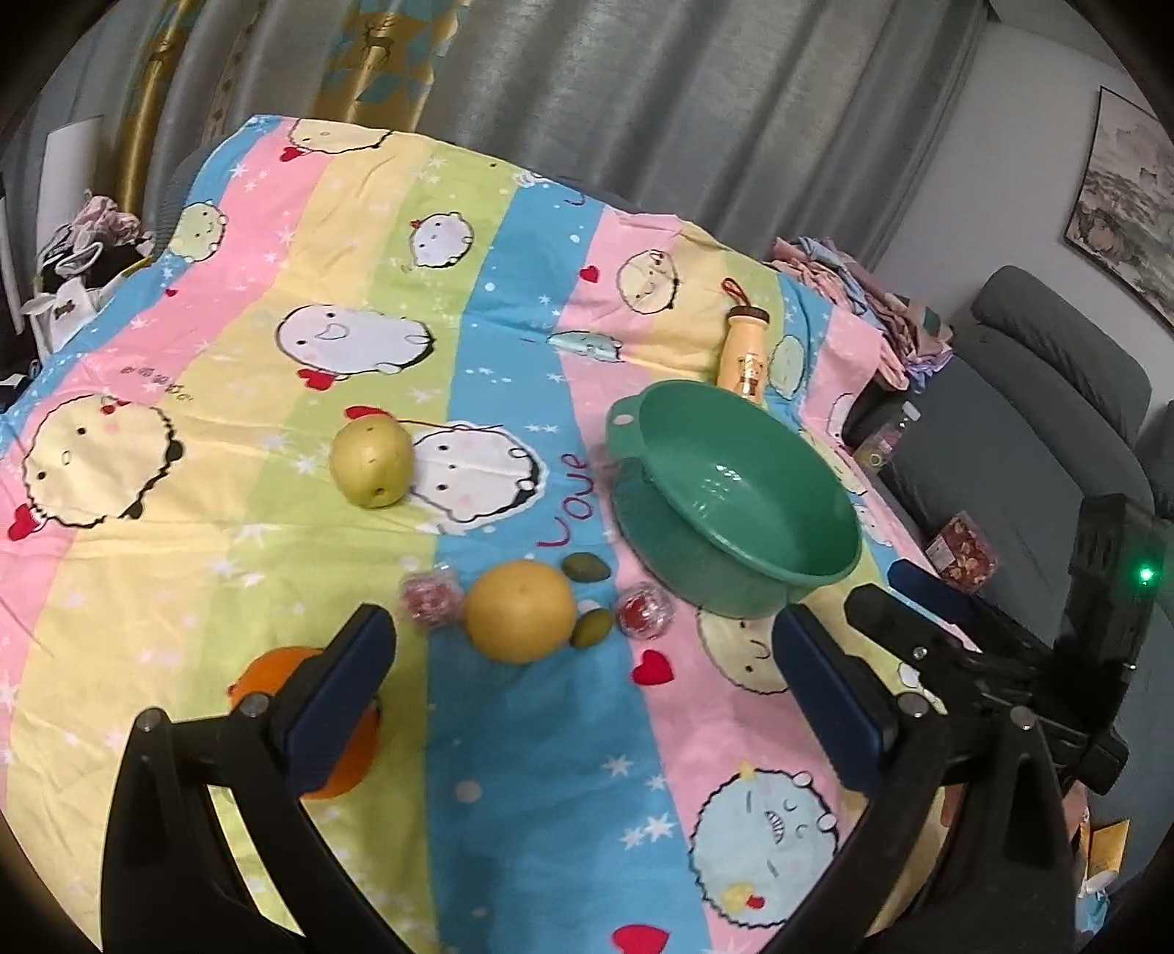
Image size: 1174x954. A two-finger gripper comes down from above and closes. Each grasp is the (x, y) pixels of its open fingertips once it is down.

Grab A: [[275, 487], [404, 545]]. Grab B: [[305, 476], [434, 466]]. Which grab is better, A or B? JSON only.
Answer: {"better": "B", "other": "misses"}

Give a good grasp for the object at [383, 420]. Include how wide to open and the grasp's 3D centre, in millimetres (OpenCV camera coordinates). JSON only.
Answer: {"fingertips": [[308, 473], [431, 465]], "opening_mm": 81, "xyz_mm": [-135, -7, 255]}

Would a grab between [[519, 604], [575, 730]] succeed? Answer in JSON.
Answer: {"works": false, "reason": "finger_hits_object"}

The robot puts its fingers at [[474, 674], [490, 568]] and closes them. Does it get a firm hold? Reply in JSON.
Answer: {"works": true}

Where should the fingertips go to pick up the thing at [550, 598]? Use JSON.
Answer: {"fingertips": [[455, 563], [550, 677]]}

